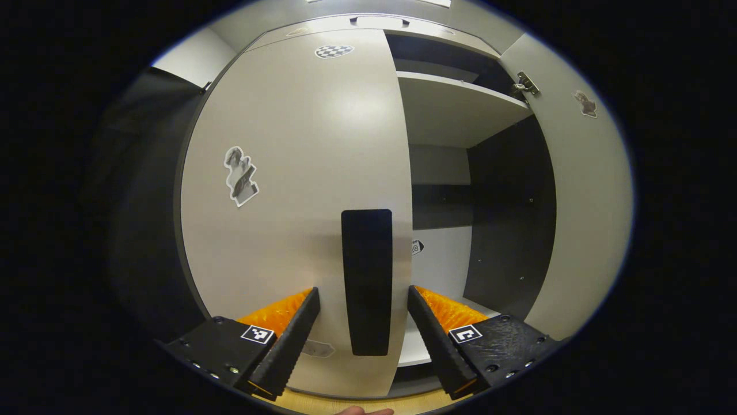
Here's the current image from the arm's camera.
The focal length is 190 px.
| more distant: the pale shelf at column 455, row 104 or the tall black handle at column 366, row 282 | pale shelf |
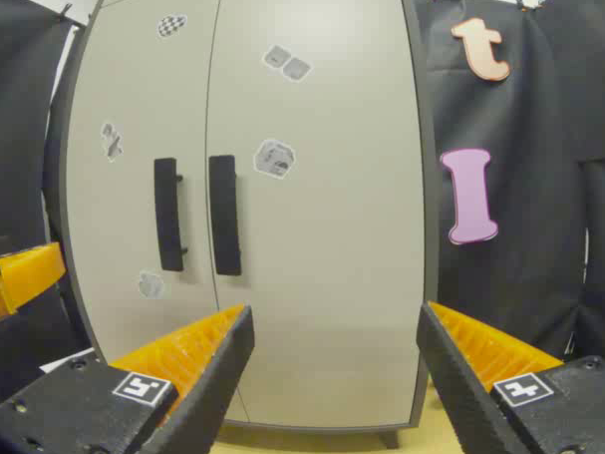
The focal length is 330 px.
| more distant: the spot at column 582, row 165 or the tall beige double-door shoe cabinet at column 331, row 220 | spot at column 582, row 165 |
